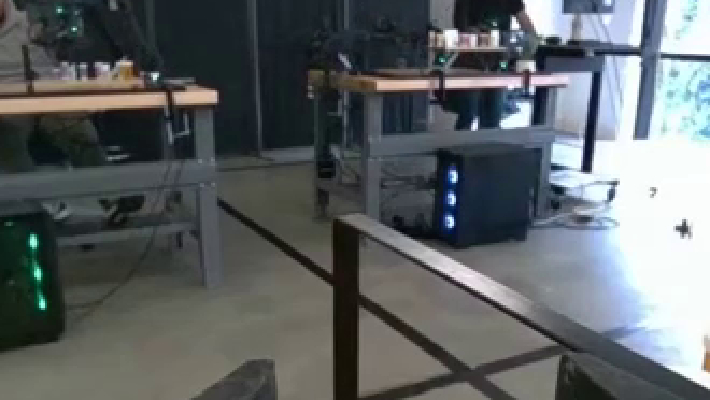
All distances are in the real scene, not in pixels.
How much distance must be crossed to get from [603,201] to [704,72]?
4.432ft

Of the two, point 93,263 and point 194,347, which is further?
point 93,263

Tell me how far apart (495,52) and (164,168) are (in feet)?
5.47

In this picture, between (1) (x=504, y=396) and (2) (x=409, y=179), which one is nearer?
(1) (x=504, y=396)

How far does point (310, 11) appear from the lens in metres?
4.12

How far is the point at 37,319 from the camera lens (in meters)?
2.38

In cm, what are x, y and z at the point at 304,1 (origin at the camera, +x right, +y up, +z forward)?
(-28.9, 112.5, 409.7)

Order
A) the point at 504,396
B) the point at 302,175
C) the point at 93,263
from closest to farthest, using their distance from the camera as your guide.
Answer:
1. the point at 504,396
2. the point at 93,263
3. the point at 302,175

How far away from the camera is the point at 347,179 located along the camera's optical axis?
3.69 m

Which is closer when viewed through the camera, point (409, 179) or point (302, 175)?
point (409, 179)

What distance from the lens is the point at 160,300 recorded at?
2744 millimetres

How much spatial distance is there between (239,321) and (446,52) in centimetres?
155.6

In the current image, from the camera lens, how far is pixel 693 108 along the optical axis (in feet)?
14.82

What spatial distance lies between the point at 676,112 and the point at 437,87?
2.39m

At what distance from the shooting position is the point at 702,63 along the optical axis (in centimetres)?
447.2

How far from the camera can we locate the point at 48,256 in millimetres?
2373

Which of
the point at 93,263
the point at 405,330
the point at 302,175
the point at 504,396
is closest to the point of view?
the point at 504,396

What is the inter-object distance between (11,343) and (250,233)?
1.47 metres

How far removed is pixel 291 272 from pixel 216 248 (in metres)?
0.44

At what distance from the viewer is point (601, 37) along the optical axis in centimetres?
371.7

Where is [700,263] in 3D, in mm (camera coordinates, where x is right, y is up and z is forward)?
(1533, -285, 3076)

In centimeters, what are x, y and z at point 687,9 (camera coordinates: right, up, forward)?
(210.0, 119.3, 452.3)

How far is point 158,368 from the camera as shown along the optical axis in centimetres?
221.1
